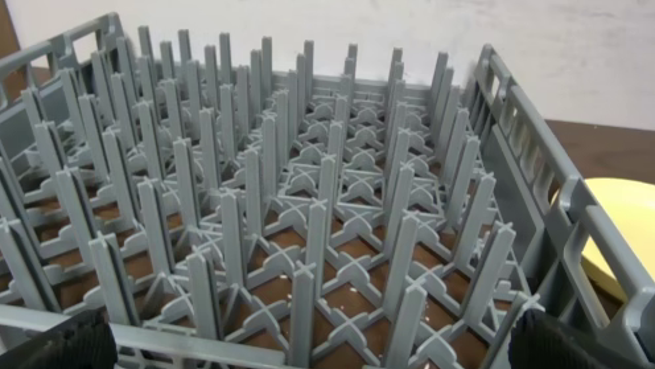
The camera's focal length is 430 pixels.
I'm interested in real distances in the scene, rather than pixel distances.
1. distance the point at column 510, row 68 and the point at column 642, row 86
16.6 centimeters
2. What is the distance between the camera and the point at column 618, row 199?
42.6 centimeters
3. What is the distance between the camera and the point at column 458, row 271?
32.7 centimeters
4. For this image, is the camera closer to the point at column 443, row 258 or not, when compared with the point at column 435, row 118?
yep
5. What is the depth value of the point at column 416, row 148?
47.1 centimeters
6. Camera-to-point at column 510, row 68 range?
56.4 centimeters
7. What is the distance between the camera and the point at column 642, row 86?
56.0 centimeters
